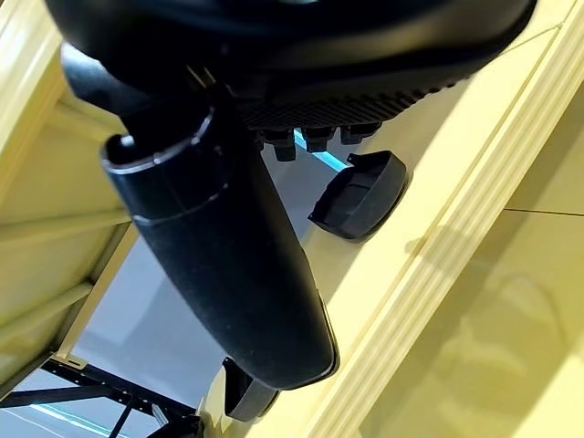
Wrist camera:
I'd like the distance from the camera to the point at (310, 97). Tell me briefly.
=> The point at (310, 97) sits 5.4 centimeters from the camera.
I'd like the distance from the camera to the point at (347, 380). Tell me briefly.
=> The point at (347, 380) sits 24.1 centimeters from the camera.
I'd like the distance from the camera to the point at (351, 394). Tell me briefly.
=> The point at (351, 394) sits 24.1 centimeters from the camera.
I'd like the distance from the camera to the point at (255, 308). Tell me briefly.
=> The point at (255, 308) sits 6.4 centimeters from the camera.
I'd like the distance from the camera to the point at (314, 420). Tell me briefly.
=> The point at (314, 420) sits 24.7 centimeters from the camera.
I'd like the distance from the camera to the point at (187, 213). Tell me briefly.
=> The point at (187, 213) sits 5.0 centimeters from the camera.
